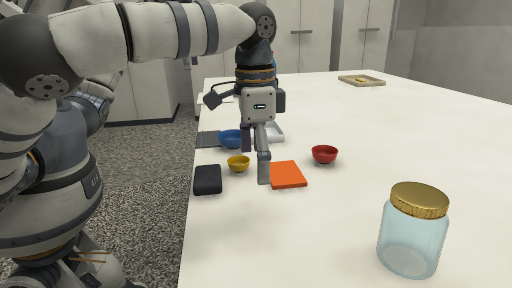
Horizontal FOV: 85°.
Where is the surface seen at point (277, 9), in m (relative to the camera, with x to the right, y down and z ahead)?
(0.293, -1.832, 3.799)

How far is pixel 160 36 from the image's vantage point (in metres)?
0.322

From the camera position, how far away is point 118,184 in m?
2.520

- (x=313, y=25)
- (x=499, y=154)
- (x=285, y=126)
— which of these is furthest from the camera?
(x=313, y=25)

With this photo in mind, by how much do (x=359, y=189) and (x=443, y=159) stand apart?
0.330 m

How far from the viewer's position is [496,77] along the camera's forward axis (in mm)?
3931

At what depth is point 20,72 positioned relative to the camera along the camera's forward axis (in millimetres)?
274

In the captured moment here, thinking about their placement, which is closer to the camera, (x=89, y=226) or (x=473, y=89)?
(x=89, y=226)

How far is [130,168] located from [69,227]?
2.334 metres

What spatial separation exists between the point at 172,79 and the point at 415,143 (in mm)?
4182

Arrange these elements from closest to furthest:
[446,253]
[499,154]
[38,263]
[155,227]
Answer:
[446,253] < [38,263] < [499,154] < [155,227]

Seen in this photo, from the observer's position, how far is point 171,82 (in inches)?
172.62

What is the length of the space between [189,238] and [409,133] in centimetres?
86.1

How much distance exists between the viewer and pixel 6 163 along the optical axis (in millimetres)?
376

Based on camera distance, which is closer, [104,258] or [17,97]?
[17,97]

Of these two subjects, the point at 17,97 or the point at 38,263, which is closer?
the point at 17,97

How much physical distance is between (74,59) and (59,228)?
483 millimetres

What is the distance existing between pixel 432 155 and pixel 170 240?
1.589 meters

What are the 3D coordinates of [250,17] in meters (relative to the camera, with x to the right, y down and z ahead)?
(-0.007, -0.172, 0.379)

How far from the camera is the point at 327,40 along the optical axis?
4053mm

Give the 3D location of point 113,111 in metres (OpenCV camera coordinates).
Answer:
(-2.036, -0.464, 3.985)

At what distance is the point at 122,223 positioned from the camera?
200.4cm

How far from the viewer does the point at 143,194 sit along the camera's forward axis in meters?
2.353
